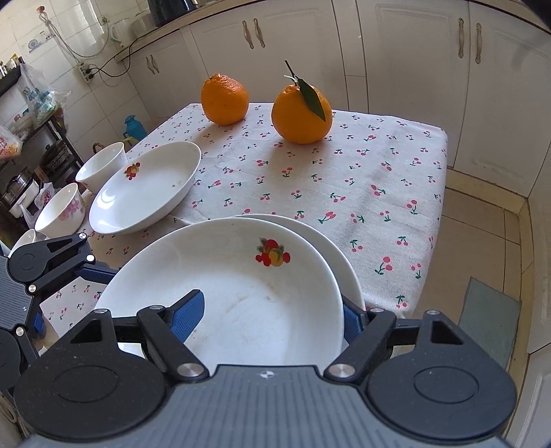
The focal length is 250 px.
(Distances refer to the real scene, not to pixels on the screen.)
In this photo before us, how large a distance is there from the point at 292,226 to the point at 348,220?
0.07 meters

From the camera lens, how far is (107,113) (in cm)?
145.7

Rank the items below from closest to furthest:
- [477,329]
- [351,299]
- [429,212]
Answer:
[351,299] < [429,212] < [477,329]

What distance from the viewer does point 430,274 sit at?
700 millimetres

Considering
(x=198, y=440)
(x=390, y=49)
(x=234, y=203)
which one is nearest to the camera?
(x=198, y=440)

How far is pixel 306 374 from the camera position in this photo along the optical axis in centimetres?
5.4

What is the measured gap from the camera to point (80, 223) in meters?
0.34

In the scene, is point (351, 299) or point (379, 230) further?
point (379, 230)

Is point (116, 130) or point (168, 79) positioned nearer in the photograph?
point (168, 79)

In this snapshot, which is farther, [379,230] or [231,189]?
[231,189]

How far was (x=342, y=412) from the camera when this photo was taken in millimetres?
42

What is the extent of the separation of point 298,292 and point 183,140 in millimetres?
392

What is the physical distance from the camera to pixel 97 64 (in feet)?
3.92

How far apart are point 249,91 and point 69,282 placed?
3.968 ft

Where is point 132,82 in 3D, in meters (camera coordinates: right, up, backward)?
(-1.018, 1.167, -1.492)

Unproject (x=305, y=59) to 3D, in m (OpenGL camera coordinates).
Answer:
(0.155, 0.698, -0.830)

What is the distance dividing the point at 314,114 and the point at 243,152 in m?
0.12

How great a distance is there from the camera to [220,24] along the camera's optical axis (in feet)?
2.78

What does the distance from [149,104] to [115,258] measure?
1.86m

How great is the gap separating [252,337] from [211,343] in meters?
0.03

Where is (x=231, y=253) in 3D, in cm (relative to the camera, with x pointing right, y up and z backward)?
(-2.5, -1.2, -18.1)

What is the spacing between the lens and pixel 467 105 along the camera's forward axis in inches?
22.92

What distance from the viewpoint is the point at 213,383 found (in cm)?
5.1
